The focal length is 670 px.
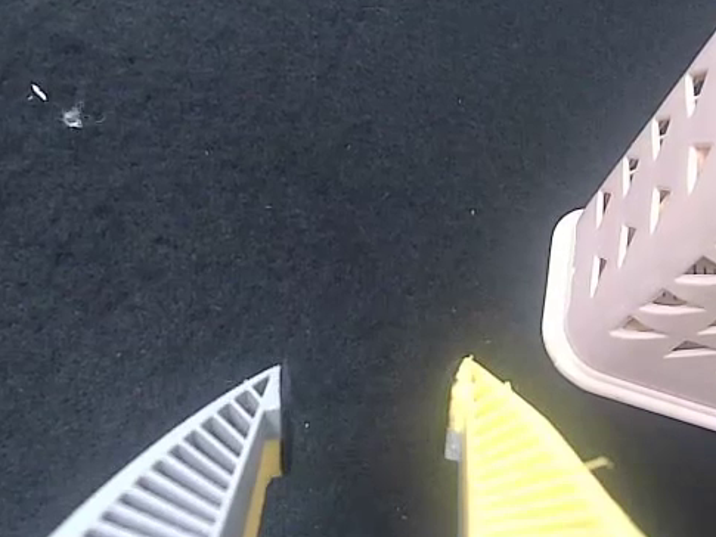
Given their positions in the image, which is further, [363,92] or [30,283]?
[363,92]

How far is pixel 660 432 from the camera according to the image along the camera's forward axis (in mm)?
202

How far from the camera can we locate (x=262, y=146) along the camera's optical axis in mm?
229

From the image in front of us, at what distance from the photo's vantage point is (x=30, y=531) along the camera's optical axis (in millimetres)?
155

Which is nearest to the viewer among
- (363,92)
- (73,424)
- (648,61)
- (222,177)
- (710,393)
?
(73,424)

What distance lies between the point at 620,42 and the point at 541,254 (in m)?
0.129

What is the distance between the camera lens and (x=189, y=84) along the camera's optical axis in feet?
0.777

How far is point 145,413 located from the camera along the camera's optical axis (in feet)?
0.574

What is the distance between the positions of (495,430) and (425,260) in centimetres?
11.3

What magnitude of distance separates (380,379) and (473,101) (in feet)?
0.407

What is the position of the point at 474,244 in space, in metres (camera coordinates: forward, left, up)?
(0.226, -0.039, 0.008)

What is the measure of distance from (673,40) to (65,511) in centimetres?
30.3

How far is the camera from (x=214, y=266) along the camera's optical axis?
0.202 metres

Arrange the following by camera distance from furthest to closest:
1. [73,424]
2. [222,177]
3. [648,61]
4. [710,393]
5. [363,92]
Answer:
1. [648,61]
2. [363,92]
3. [222,177]
4. [710,393]
5. [73,424]

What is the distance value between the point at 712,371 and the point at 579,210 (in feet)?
0.240

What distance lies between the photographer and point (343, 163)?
0.765ft

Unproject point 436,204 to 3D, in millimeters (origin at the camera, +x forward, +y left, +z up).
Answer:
(231, -27, 22)

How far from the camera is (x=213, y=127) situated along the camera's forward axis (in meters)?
0.229

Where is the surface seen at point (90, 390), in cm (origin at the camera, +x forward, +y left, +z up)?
(17.5, 7.0, -3.2)

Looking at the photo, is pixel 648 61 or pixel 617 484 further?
pixel 648 61

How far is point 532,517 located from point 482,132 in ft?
0.598

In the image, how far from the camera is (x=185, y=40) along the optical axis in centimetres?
24.7

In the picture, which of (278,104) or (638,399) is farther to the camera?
(278,104)
